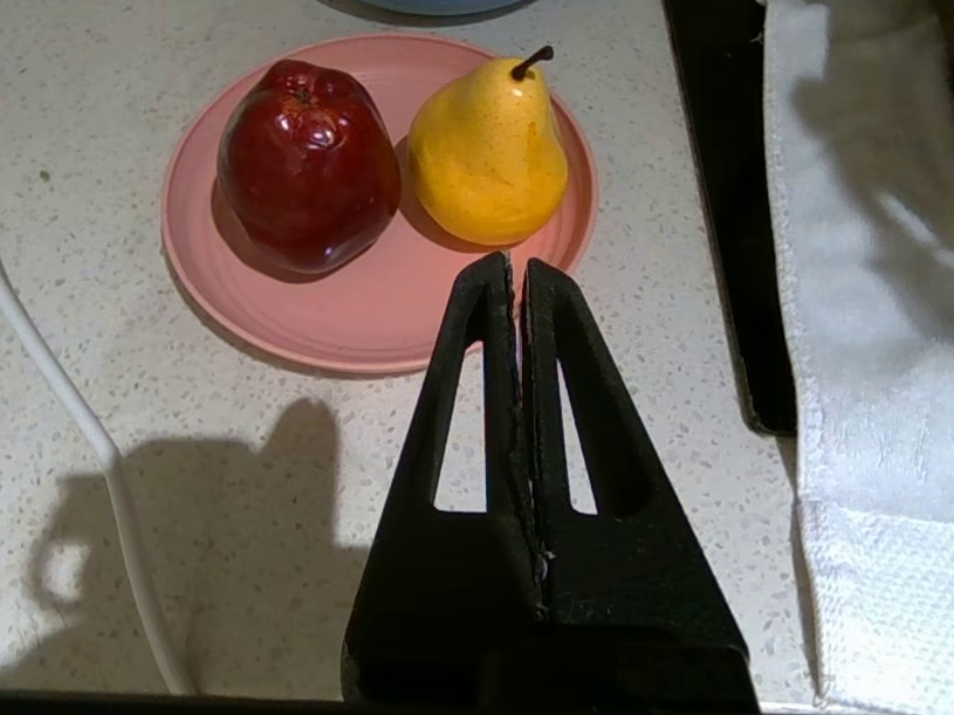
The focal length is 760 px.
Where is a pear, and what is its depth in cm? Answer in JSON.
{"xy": [489, 155], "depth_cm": 29.6}
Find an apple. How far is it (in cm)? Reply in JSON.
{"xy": [308, 169], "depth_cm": 27.9}
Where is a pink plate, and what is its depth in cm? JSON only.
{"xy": [292, 320], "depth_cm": 32.3}
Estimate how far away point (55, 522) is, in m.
0.283
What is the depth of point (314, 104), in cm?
27.7
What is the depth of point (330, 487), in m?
0.291
